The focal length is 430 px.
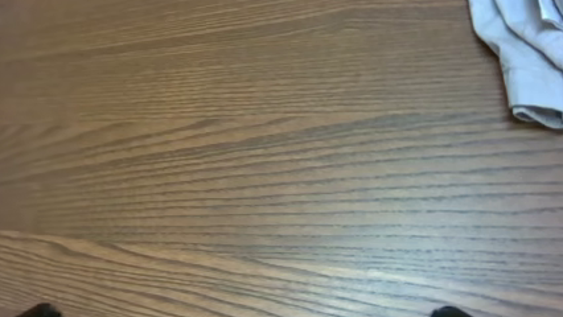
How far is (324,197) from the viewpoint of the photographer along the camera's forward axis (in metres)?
0.335

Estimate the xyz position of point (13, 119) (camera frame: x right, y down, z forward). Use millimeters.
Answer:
(-310, -45, 471)

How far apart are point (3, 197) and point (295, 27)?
35.3cm

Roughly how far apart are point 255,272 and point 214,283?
35mm

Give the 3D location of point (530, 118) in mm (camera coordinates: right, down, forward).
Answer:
(167, -27, 304)

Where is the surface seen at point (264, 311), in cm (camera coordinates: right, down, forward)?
(-1.3, 11.4, 31.7)

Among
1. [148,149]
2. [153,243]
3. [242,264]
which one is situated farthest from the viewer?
[148,149]

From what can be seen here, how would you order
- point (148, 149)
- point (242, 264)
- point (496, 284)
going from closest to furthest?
1. point (496, 284)
2. point (242, 264)
3. point (148, 149)

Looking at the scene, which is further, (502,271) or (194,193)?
(194,193)

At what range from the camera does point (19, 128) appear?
1.518 feet

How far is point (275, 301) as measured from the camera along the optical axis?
12.50 inches

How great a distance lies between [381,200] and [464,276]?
0.074 meters

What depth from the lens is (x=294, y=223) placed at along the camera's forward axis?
334mm

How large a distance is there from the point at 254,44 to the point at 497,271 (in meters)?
0.272

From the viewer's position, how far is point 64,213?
0.404 metres

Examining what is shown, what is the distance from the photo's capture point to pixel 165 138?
15.68 inches

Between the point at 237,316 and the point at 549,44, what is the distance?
11.21 inches

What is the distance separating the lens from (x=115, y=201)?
1.282ft

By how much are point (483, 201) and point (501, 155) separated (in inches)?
1.40

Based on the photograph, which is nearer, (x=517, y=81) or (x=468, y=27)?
(x=517, y=81)

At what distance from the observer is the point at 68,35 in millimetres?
492

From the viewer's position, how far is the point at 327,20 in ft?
1.282

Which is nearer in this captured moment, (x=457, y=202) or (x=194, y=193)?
(x=457, y=202)
